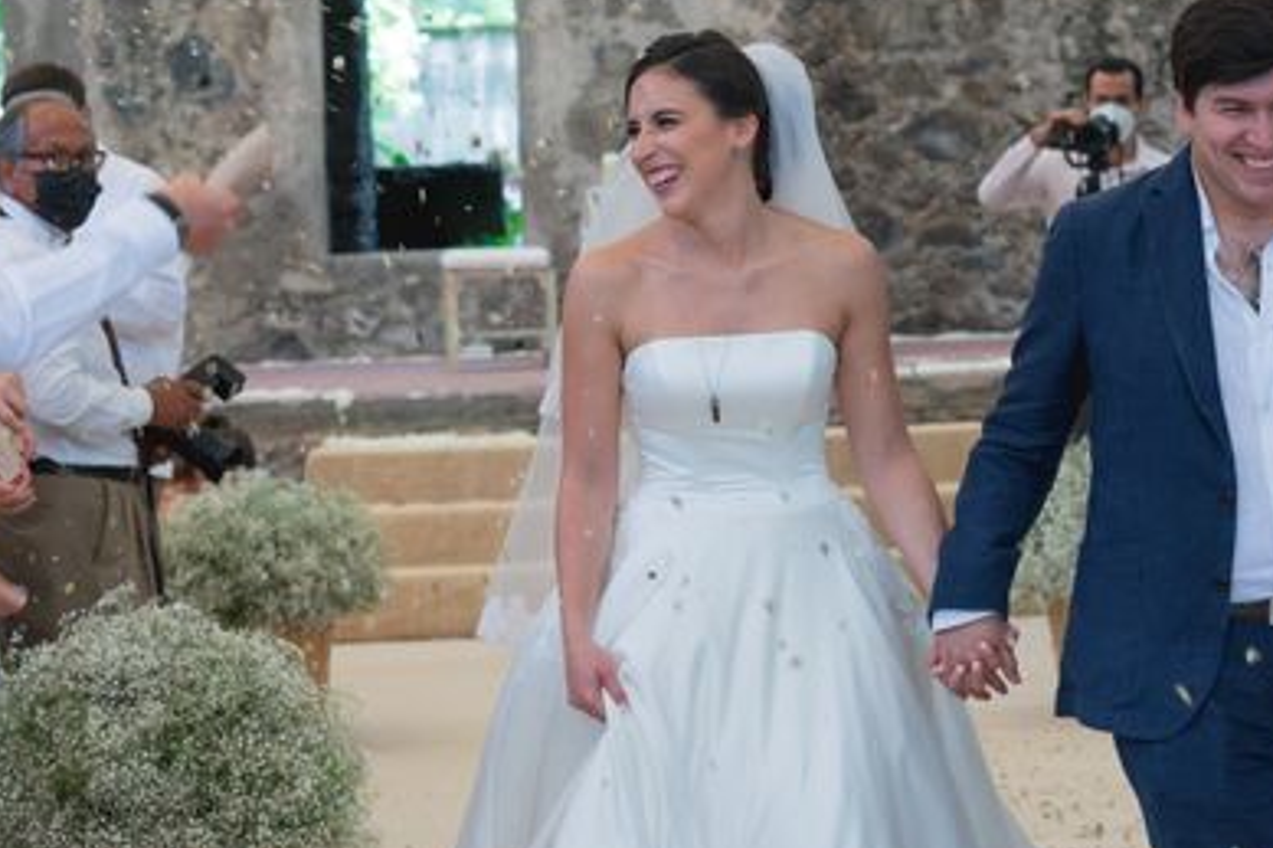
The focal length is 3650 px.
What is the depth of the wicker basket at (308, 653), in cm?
1072.3
